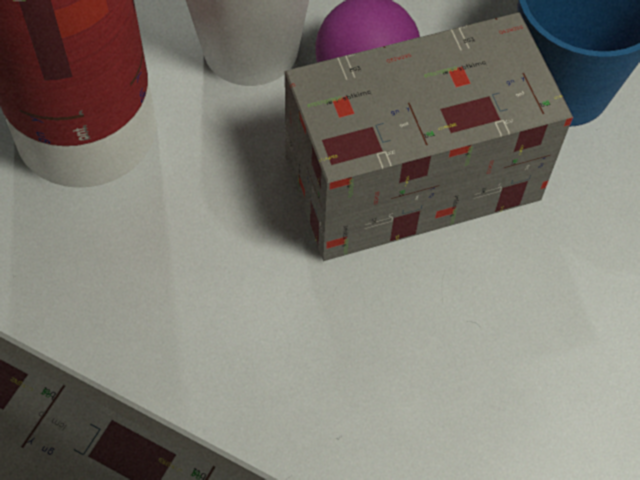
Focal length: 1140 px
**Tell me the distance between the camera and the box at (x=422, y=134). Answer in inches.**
The distance from the camera to the box at (x=422, y=134) comes out to 20.7 inches.

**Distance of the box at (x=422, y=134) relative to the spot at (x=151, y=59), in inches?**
The straight-line distance between the spot at (x=151, y=59) and the box at (x=422, y=134) is 7.5 inches.

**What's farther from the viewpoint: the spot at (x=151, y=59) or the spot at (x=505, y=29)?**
Comparing the spot at (x=151, y=59) with the spot at (x=505, y=29), the object at greater depth is the spot at (x=151, y=59).

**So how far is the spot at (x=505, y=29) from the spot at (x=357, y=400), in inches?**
As the crow flies, the spot at (x=505, y=29) to the spot at (x=357, y=400) is 7.6 inches.

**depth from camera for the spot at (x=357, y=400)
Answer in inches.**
The scene depth at the spot at (x=357, y=400) is 21.6 inches.

